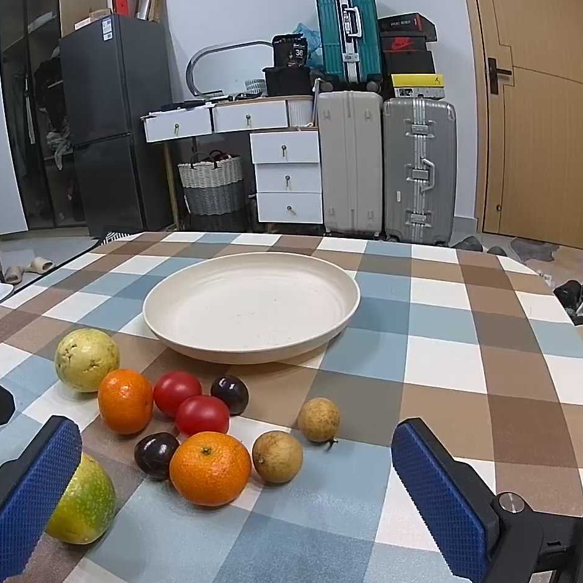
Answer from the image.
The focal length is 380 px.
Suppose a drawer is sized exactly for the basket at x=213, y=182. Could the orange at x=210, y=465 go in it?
yes
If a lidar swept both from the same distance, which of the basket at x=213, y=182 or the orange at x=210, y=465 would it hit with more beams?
the basket
